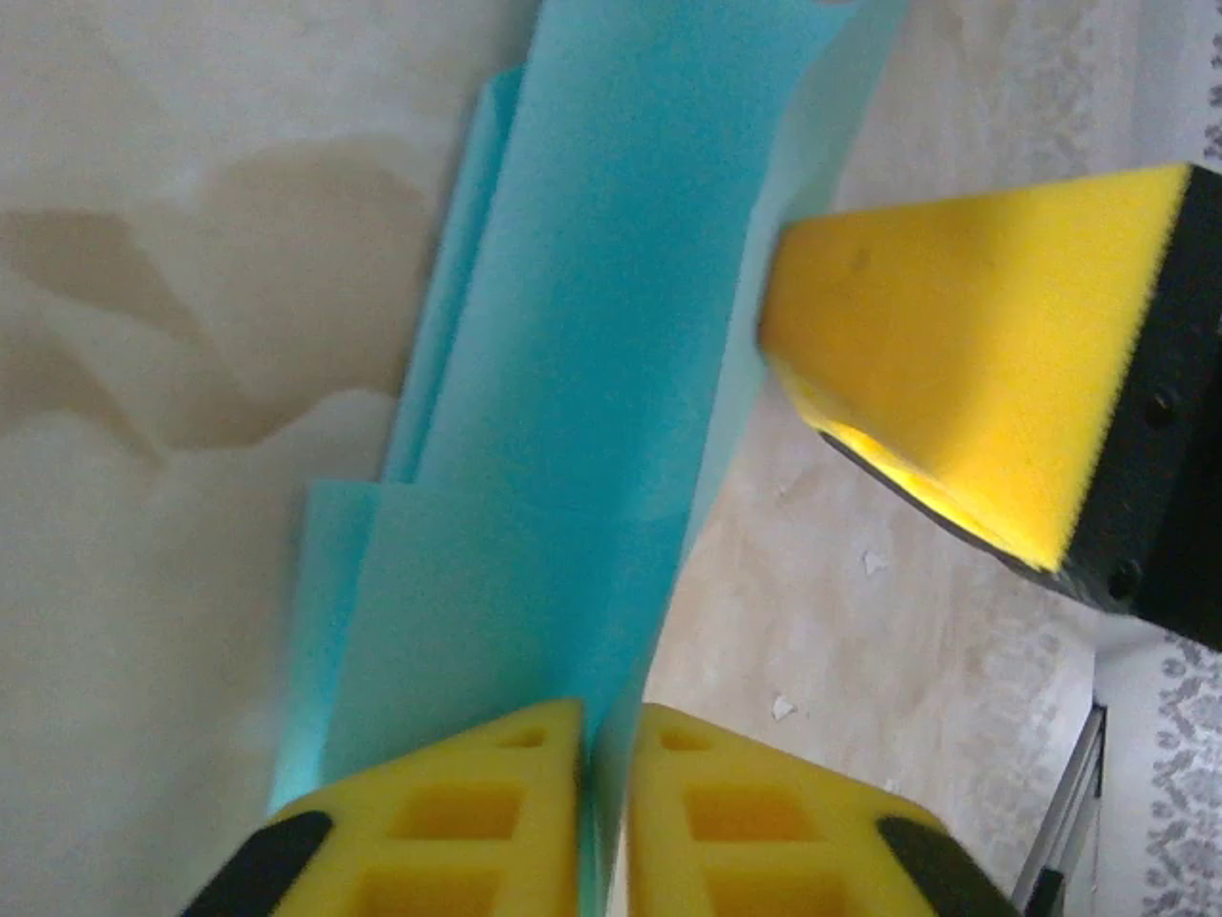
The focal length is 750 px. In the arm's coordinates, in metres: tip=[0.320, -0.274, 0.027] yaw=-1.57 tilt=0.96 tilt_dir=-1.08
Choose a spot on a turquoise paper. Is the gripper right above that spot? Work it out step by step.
Turquoise paper: pixel (493, 581)
Where the gripper would land: (535, 715)
Error right in the picture: about -0.011 m
Error up in the picture: about 0.021 m
Picture right, in the arm's axes = (cos(yaw), sin(yaw)) = (cos(-1.57), sin(-1.57)) = (0.001, -1.000)
Picture up, in the arm's axes = (-sin(yaw), cos(yaw)) = (1.000, 0.001)
Move = error right * picture right + error up * picture up = -0.011 * (0.001, -1.000) + 0.021 * (1.000, 0.001) = (0.021, 0.011) m
New position = tip + move = (0.320, -0.274) + (0.021, 0.011) = (0.341, -0.263) m
Length of the move = sqrt(0.021^2 + 0.011^2) = 0.024 m
Lined up (within 0.02 m)? 0.024 >= 0.02, so no
